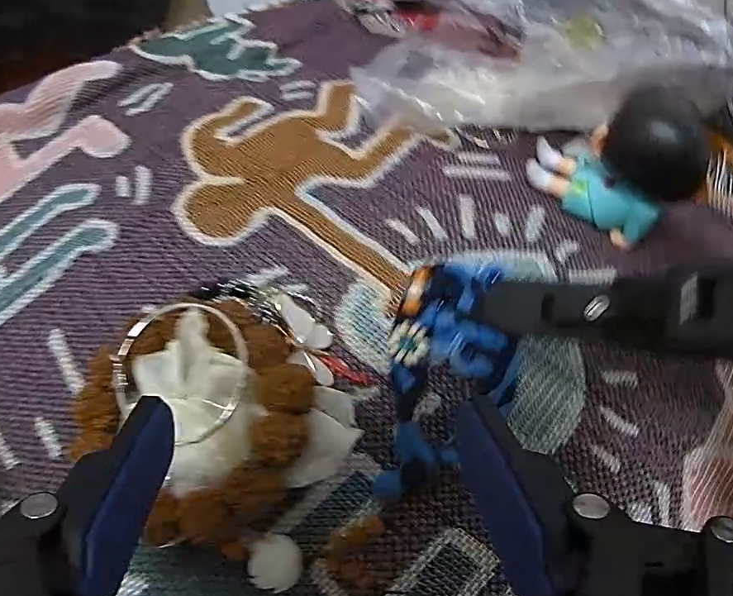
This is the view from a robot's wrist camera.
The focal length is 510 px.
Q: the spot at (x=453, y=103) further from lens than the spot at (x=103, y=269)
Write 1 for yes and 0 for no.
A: 1
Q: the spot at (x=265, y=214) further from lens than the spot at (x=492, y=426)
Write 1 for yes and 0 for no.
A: 1
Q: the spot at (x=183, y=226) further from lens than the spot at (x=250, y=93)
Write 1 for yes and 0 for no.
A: 0
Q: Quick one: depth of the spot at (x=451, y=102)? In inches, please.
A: 11 inches
